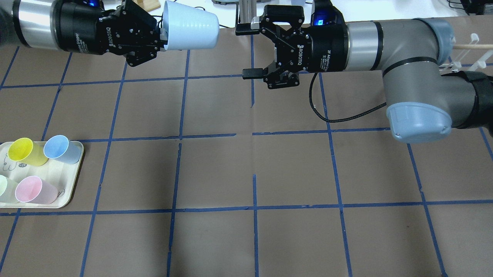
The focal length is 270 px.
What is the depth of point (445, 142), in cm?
83.5
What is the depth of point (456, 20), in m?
1.038
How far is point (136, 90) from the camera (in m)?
0.982
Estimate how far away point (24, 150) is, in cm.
85.4
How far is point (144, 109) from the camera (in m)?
0.946
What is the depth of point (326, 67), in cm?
43.3
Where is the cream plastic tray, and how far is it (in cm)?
(61, 169), 86.7 cm
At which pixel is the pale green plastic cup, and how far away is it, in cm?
(9, 196), 77.5 cm
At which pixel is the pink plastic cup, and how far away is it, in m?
(29, 189), 0.801 m
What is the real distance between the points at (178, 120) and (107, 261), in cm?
46.2
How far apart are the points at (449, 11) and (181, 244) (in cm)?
139.9
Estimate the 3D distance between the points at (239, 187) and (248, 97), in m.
0.324
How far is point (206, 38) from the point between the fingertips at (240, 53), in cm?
6.1
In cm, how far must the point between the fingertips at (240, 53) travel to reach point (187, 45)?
8.8
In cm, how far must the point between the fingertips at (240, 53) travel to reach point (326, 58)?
14.4
